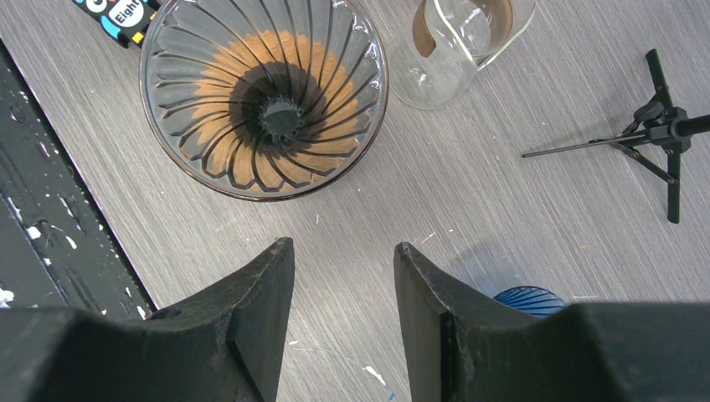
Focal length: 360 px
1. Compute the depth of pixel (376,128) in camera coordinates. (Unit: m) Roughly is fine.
0.16
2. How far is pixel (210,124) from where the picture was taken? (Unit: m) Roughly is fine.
0.19
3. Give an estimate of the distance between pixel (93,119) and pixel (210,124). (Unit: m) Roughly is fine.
0.23
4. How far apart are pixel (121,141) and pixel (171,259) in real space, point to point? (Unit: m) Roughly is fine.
0.12
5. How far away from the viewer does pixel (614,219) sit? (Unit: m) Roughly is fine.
0.39
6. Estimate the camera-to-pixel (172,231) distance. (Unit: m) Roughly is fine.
0.35
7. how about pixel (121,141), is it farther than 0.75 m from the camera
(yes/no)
No
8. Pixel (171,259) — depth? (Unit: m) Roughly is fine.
0.35
